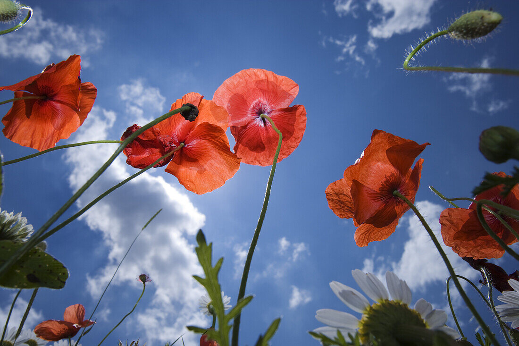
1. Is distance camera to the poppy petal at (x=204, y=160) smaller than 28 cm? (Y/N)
Y.
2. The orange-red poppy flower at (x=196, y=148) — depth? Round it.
21 cm.
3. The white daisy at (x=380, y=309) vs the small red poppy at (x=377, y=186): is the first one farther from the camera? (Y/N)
N.
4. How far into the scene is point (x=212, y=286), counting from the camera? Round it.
10 cm.
